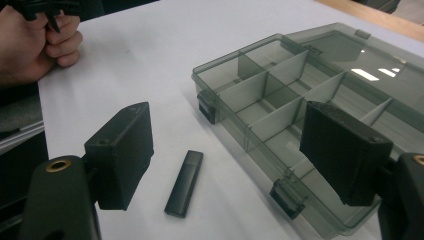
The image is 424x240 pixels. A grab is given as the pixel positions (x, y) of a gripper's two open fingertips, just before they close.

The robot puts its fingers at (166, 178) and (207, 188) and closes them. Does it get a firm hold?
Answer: Yes

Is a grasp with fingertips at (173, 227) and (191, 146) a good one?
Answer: Yes

